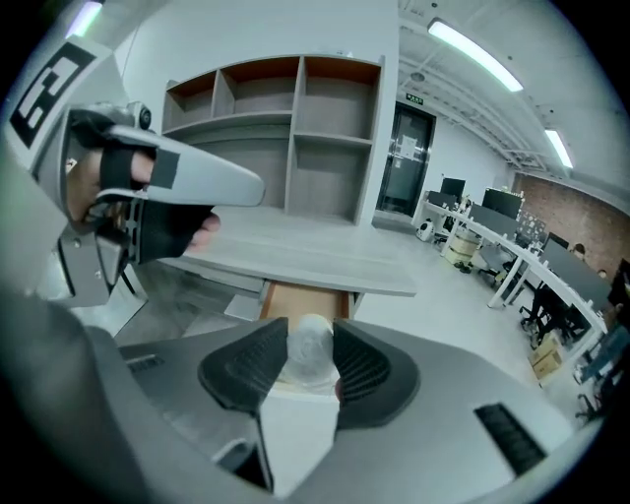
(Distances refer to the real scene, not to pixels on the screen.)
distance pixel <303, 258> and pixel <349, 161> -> 0.456 m
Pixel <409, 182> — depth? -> 2.817 m
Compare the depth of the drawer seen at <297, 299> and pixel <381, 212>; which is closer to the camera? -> the drawer seen at <297, 299>
